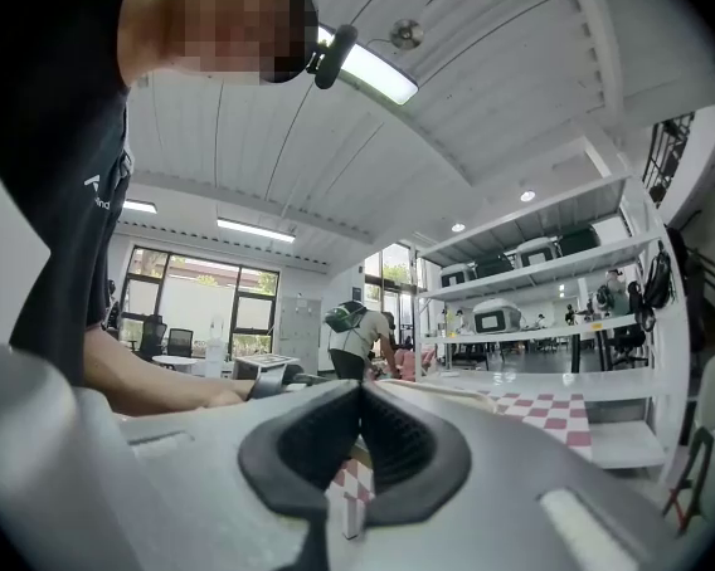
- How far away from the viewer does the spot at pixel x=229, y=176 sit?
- In camera coordinates, the spot at pixel x=229, y=176 has a depth of 2.1 meters.
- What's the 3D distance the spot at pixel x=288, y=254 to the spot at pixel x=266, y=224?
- The actual distance between the spot at pixel x=288, y=254 and the spot at pixel x=266, y=224 is close to 1.4 meters.
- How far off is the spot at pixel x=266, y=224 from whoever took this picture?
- The camera is separated from the spot at pixel x=266, y=224 by 3.4 meters.
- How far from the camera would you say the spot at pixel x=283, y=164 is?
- The spot at pixel x=283, y=164 appears at a camera distance of 2.0 meters.
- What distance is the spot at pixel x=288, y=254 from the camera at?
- The camera is separated from the spot at pixel x=288, y=254 by 4.8 meters.
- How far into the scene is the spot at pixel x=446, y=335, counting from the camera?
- The depth of the spot at pixel x=446, y=335 is 1.6 meters.
